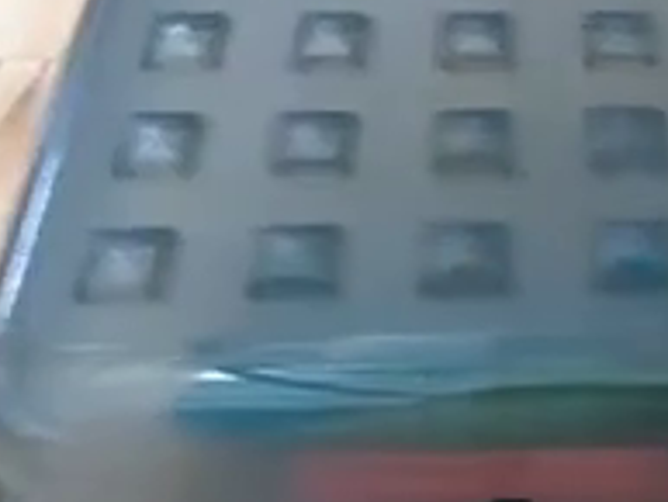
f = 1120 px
Prompt: I want the one farther from the camera, the spot at (254, 251) or the spot at (74, 105).
Response: In terms of distance to the camera, between the spot at (254, 251) and the spot at (74, 105) the larger belongs to the spot at (74, 105).

Prompt: depth of the spot at (441, 140)
Report lengths in cm.
Response: In this image, the depth of the spot at (441, 140) is roughly 13.2 cm.

Prompt: Straight-line distance, the spot at (60, 133) to the spot at (74, 105), in cm?
Response: A straight line from the spot at (60, 133) to the spot at (74, 105) would be 0.5 cm long.

